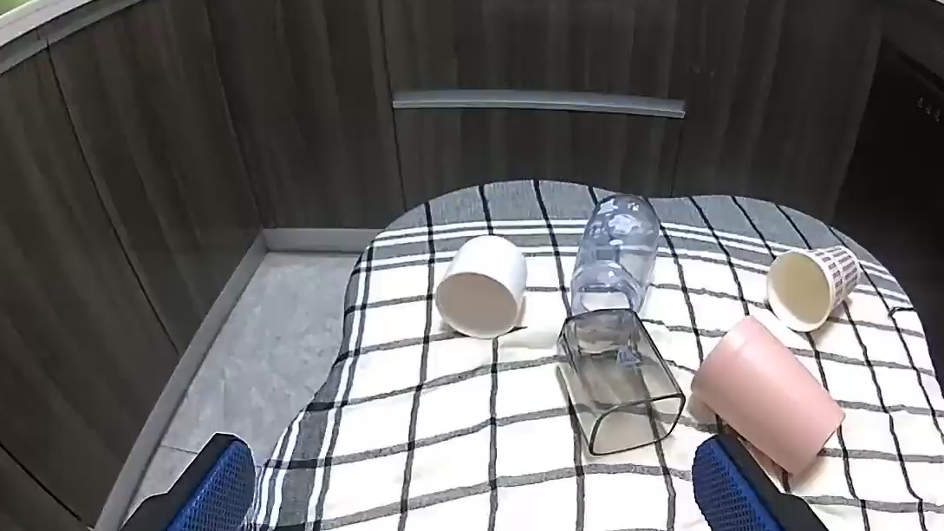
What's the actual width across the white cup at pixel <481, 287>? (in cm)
6.4 centimeters.

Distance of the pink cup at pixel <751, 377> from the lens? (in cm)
32.5 centimeters.

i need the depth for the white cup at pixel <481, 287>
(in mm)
412 millimeters.

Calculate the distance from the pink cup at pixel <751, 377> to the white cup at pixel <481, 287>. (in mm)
212 millimeters.

